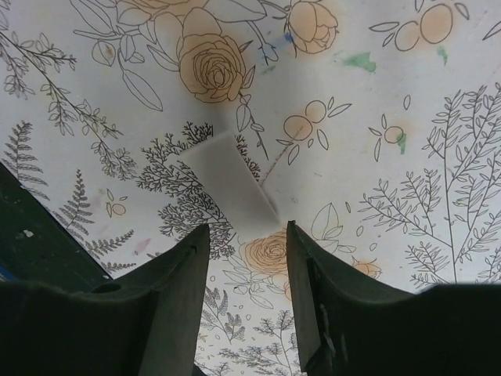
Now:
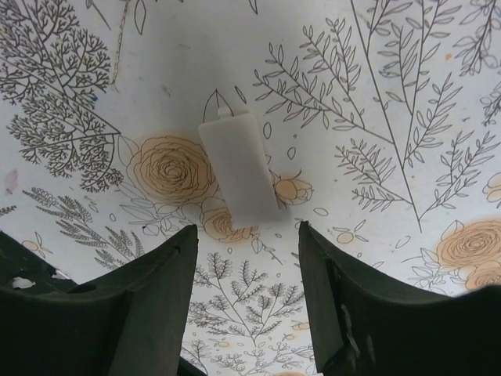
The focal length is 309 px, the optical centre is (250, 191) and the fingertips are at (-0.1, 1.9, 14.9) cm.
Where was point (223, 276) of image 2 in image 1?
[286, 328]
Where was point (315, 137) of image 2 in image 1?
[394, 238]
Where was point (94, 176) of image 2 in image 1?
[211, 249]
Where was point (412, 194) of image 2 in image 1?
[458, 281]
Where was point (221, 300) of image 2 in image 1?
[277, 346]
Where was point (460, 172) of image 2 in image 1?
[498, 270]
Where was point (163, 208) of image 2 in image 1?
[257, 275]
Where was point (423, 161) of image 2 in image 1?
[471, 260]
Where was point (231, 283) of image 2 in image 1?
[290, 334]
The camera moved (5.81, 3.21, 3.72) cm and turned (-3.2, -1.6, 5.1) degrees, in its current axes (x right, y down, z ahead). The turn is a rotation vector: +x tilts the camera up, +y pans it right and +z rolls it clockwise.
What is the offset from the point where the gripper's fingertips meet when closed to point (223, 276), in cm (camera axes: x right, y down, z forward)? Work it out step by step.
Match in image 1: (286, 328)
Lens distortion: small
Corrected for the turn = (286, 328) rotated by (3.2, 1.6, -5.1) degrees = (305, 304)
Parallax in x = 305 - 223 = 82 px
Pixels from centre = 305 - 250 = 55 px
Depth = (focal length × move right - pixels from centre × move ahead) / parallax = (309 × 5.81 - 55 × 3.72) / 82 = (1795.29 - 204.6) / 82 = 1590.69 / 82 = 19.4 cm
Right of the camera = (x - centre x) × depth / focal length = (223 - 250) × 19.4 / 309 = -1.7 cm
Down from the camera = (y - centre y) × depth / focal length = (276 - 191) × 19.4 / 309 = 5.3 cm
Offset = (right, down, depth) - fingertips = (-1.7, 5.3, 19.4) - (-0.1, 1.9, 14.9) = (-1.6, 3.4, 4.5) cm
Is that point where the fingertips would close? no
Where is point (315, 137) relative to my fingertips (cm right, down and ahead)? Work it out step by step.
Match in image 1: (394, 238)
Lens distortion: small
Corrected for the turn = (394, 238) rotated by (3.2, 1.6, -5.1) degrees = (407, 208)
Parallax in x = 407 - 315 = 92 px
Pixels from centre = 407 - 250 = 157 px
Depth = (focal length × move right - pixels from centre × move ahead) / parallax = (309 × 5.81 - 157 × 3.72) / 92 = (1795.29 - 584.04) / 92 = 1211.25 / 92 = 13.2 cm
Right of the camera = (x - centre x) × depth / focal length = (315 - 250) × 13.2 / 309 = 2.8 cm
Down from the camera = (y - centre y) × depth / focal length = (137 - 191) × 13.2 / 309 = -2.3 cm
Offset = (right, down, depth) - fingertips = (2.8, -2.3, 13.2) - (-0.1, 1.9, 14.9) = (2.9, -4.2, -1.7) cm
Is that point where the fingertips would close? no
